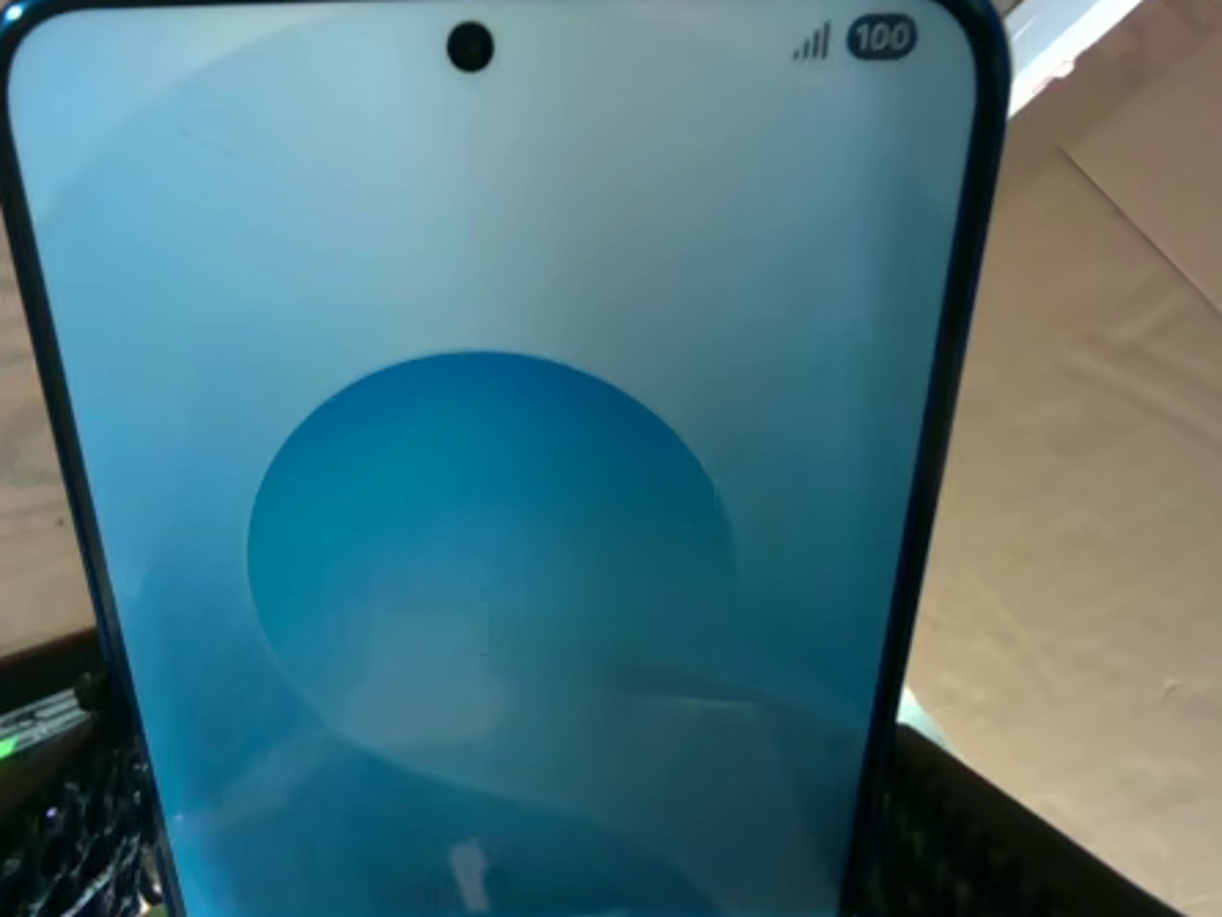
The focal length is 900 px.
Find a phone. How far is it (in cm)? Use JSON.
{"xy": [498, 237], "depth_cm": 6.7}
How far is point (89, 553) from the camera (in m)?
0.078
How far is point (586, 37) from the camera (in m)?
0.062
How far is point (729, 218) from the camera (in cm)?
6.6
